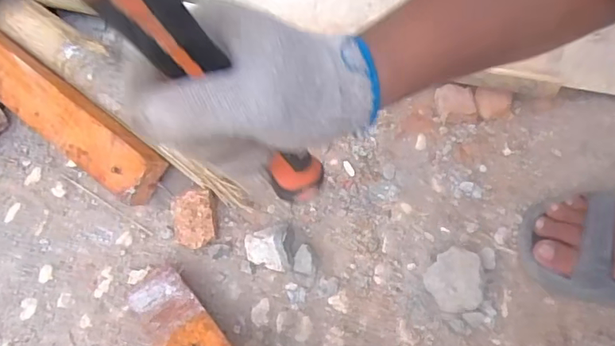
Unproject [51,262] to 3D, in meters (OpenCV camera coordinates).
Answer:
(-0.277, 0.097, 0.579)

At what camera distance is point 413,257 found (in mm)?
571

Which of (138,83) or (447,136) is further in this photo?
(447,136)

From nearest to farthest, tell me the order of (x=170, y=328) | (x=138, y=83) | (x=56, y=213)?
(x=138, y=83) < (x=170, y=328) < (x=56, y=213)

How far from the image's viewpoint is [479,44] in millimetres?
317

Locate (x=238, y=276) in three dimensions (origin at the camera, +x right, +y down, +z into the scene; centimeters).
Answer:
(-7.3, 10.9, 56.5)

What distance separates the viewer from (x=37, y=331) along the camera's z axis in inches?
21.59

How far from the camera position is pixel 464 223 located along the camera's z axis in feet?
1.916

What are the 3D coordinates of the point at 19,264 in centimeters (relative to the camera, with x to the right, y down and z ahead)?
(-31.1, 9.9, 57.9)

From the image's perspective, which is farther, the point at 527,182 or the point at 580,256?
the point at 527,182

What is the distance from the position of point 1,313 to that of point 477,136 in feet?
1.824

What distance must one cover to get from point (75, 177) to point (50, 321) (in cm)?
16.3

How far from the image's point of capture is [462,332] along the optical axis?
0.536 meters

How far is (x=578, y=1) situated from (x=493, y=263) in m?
0.322

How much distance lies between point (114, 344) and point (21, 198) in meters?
0.208

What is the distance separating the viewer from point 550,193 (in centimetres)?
59.3

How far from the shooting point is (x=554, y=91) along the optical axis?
62.0cm

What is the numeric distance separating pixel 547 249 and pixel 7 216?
1.908ft

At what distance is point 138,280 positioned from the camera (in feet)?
1.863

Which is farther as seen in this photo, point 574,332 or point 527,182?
point 527,182

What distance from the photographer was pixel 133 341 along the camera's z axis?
543 mm

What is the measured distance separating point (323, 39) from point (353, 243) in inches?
13.14

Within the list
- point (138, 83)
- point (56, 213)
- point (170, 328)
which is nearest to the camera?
point (138, 83)
